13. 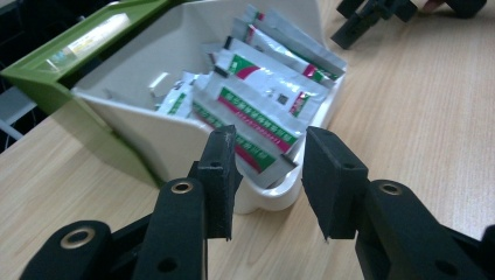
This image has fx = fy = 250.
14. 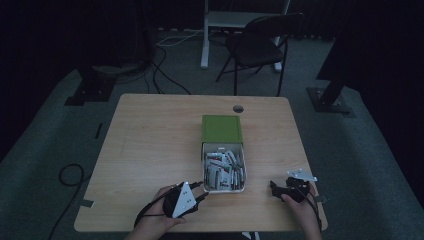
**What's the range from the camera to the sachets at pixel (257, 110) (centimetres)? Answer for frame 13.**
15.6

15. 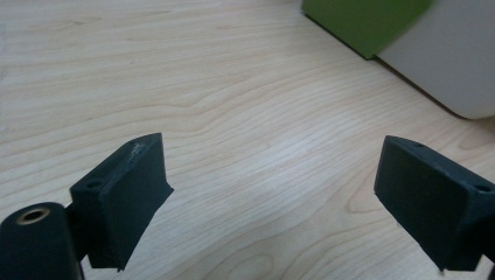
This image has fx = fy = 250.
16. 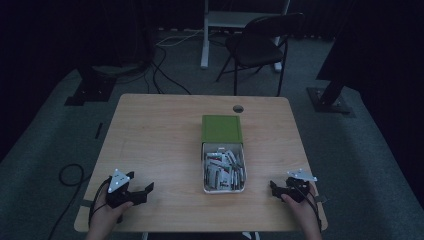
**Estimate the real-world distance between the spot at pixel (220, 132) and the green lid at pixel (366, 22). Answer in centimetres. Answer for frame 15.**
18.6

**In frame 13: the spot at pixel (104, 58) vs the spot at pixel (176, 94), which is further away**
spot at pixel (176, 94)

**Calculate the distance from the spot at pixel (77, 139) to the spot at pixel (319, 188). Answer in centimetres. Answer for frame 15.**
15.4

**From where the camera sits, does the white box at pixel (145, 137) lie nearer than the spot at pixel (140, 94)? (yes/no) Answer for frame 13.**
Yes

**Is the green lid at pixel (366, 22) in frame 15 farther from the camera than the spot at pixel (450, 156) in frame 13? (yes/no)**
Yes

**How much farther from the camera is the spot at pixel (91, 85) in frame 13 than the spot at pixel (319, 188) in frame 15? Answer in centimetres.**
2.9

